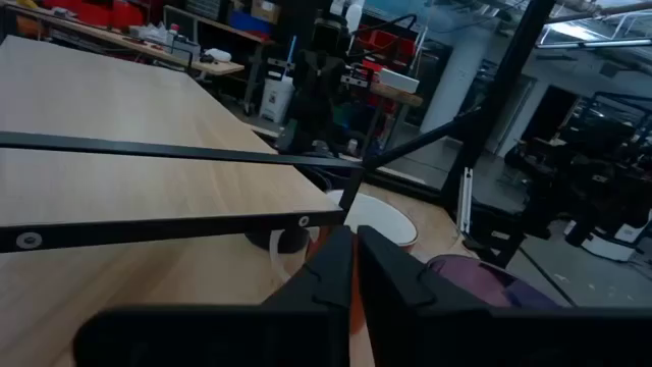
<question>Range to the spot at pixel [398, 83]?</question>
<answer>2.38 metres</answer>
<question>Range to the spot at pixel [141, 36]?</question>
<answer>2.35 metres</answer>
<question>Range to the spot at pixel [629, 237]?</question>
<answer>3.49 metres</answer>
